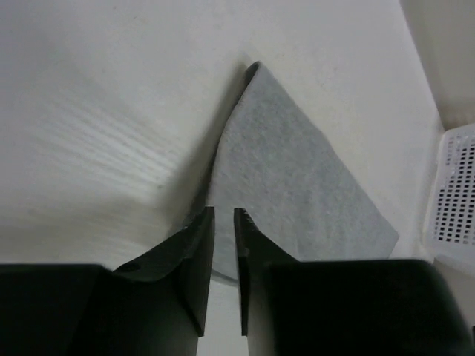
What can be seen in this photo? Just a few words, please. Grey cloth, pale surface, white perforated object, dark gripper fingers
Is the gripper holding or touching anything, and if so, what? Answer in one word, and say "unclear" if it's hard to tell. Unclear
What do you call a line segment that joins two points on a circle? A line segment joining two points on a circle is called a chord.
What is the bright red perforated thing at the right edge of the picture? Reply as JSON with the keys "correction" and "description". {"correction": "It is white, not bright red.", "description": "a white object with a grid of small holes, perhaps a basket, partly out of view"}
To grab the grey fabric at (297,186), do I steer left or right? right
